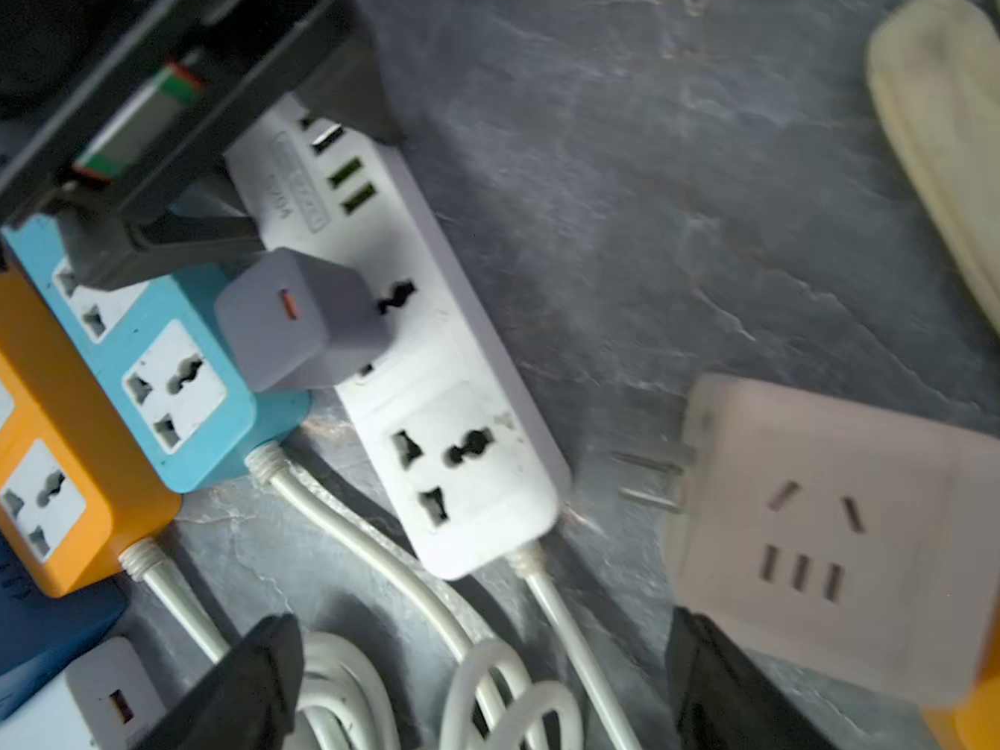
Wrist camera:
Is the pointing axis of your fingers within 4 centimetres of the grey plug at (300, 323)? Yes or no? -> No
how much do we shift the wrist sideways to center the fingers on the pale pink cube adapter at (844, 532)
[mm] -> 79 millimetres right, approximately.
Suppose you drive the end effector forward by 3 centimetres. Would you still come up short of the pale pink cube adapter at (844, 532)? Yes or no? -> No
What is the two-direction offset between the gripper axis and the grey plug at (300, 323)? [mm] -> It's 45 millimetres left and 40 millimetres up in the gripper's frame.
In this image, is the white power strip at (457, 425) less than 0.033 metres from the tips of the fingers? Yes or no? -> No
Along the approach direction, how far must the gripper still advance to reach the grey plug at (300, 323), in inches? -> 2.2 inches from the fingertips.
